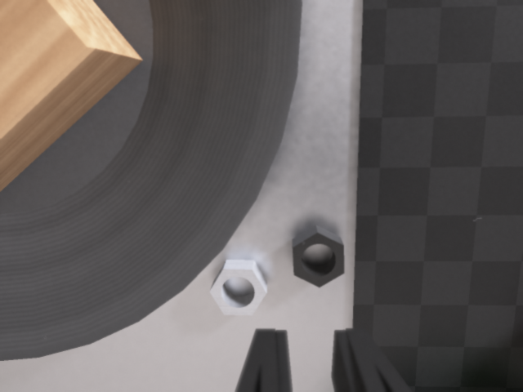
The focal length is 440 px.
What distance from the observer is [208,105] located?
0.125 meters

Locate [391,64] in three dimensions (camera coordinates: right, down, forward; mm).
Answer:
(39, -39, 131)

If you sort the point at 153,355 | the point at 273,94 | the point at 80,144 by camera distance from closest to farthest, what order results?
the point at 273,94, the point at 80,144, the point at 153,355

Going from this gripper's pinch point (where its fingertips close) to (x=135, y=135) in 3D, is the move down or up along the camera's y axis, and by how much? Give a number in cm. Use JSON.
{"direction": "up", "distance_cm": 5.0}

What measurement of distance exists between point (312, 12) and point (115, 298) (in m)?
0.104

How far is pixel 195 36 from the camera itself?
0.407ft

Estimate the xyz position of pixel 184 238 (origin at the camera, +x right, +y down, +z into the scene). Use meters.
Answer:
(-0.023, 0.013, 0.129)

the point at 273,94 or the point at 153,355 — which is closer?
the point at 273,94

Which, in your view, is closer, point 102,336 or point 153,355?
point 102,336

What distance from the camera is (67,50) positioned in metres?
0.097

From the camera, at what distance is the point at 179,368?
15.9 centimetres

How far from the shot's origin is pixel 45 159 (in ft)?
0.459

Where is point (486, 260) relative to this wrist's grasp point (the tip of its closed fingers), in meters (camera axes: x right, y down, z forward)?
(0.063, -0.011, 0.054)

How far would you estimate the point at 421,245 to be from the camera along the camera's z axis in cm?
14.3

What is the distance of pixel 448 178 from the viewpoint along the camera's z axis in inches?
5.42

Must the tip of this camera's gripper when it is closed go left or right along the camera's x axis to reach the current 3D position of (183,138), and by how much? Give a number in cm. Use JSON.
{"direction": "left", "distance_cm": 3.3}

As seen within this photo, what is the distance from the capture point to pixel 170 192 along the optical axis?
0.431 ft

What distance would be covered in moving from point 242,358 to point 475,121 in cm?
11.0

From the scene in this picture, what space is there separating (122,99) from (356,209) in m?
0.081

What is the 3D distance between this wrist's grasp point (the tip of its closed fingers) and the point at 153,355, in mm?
88

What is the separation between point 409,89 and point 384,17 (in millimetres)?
22

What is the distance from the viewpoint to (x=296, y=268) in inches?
5.48

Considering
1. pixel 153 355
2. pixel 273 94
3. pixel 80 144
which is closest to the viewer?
pixel 273 94

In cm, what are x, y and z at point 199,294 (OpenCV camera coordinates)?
(-2.1, 3.4, 15.2)

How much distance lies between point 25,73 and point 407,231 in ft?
0.379
